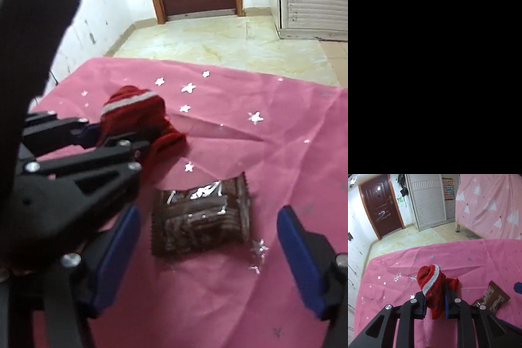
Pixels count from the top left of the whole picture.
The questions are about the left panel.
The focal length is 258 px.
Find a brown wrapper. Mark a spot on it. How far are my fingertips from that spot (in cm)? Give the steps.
Where the fingertips would meet: pixel (210, 219), depth ≈ 12.9 cm
Brown wrapper: pixel (201, 216), depth ≈ 14.1 cm
Ahead = object depth − fingertip depth = 14.1 − 12.9 = 1.2 cm
Right of the fingertips ≈ -0.5 cm
Down from the fingertips ≈ 0.2 cm
Straight-line distance = √(ahead² + right² + down²) = √(1.2² + (-0.5)² + 0.2²) = 1.3 cm
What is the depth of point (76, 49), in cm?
164.8
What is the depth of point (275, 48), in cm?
178.2
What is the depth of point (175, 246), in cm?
14.2
